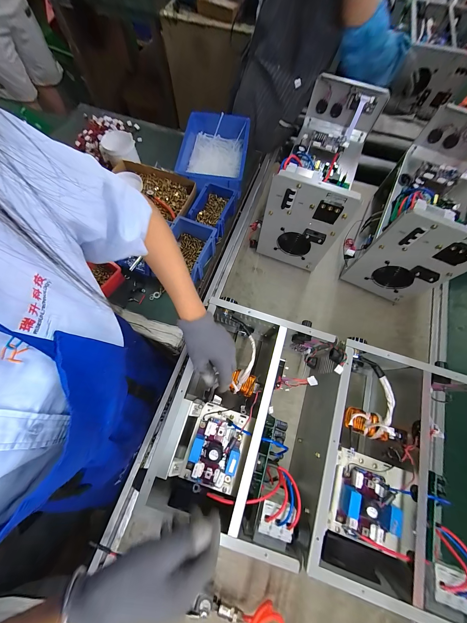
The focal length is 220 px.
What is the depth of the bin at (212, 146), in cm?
73.8
